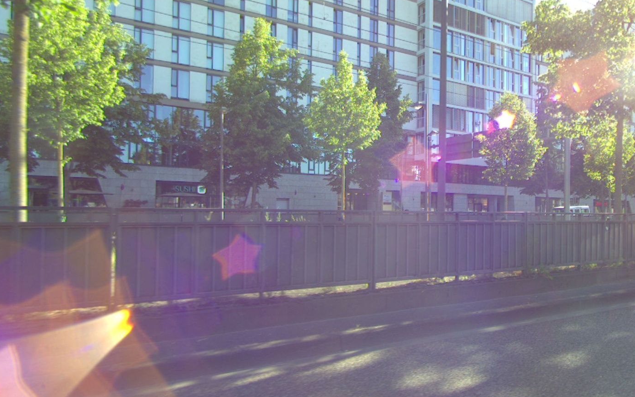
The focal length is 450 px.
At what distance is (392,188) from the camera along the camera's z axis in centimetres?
5040

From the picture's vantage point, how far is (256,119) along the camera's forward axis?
2882cm

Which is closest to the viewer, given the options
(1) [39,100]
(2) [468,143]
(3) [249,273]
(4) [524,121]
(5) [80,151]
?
(3) [249,273]

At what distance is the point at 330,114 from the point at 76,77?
335 inches

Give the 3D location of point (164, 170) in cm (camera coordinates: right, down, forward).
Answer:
(-1302, -231, 3982)

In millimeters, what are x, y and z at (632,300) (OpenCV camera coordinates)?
(5014, 1552, 6840)

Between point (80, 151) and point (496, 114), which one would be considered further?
point (80, 151)

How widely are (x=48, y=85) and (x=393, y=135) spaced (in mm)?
25747

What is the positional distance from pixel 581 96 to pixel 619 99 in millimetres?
1164

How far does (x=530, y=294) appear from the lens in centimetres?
646

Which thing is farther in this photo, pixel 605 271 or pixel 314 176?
pixel 314 176

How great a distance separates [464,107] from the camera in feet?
174

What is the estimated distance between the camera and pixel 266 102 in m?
30.5

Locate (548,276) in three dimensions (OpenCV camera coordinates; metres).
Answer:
(3.62, 1.17, 6.80)

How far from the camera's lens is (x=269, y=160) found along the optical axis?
103 feet

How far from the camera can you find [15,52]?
14.3 feet

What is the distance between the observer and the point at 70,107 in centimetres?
1380

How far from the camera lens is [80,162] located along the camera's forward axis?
25824 mm

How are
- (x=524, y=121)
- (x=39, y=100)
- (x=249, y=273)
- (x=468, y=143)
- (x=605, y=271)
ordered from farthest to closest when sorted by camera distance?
1. (x=468, y=143)
2. (x=524, y=121)
3. (x=39, y=100)
4. (x=605, y=271)
5. (x=249, y=273)

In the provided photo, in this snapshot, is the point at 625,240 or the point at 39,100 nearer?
the point at 625,240

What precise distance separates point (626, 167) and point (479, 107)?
19.5 metres

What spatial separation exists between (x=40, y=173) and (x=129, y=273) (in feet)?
122

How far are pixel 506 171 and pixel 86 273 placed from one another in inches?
893
